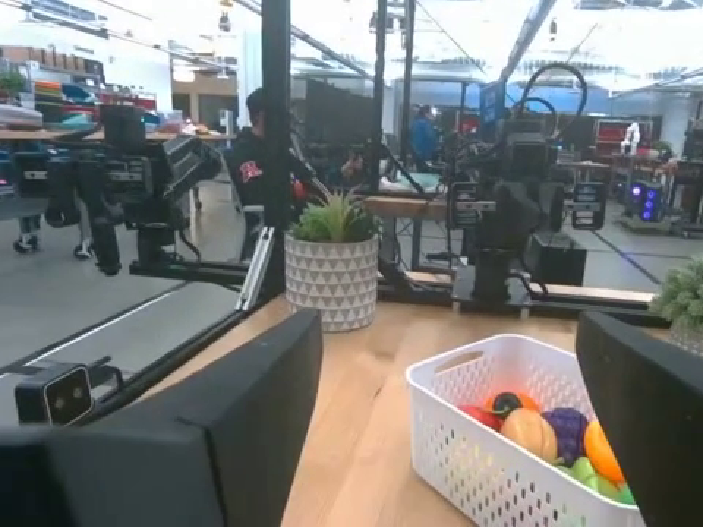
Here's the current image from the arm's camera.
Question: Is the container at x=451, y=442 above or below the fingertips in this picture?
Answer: below

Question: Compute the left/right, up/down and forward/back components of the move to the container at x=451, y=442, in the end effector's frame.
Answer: right 0.8 in; down 7.3 in; forward 6.8 in

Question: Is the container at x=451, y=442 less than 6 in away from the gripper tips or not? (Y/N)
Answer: N

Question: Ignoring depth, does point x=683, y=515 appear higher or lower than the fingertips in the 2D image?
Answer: lower

